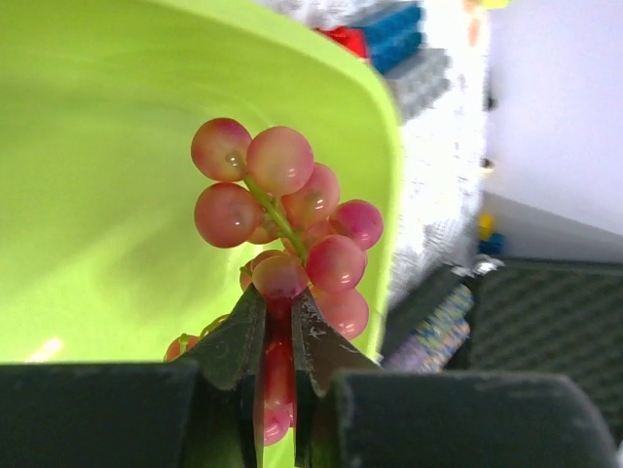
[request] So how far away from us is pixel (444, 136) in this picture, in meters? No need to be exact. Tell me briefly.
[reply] Close to 0.42 metres.
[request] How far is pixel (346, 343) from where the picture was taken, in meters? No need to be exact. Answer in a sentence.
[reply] That's 0.09 metres.
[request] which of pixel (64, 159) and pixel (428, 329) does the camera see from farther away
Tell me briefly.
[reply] Pixel (428, 329).
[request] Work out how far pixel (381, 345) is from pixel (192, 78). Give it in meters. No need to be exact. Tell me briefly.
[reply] Best guess: 0.29 metres.
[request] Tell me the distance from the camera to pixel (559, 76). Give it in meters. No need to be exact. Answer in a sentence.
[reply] I'd estimate 0.43 metres.
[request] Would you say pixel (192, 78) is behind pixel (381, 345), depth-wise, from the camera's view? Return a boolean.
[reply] False
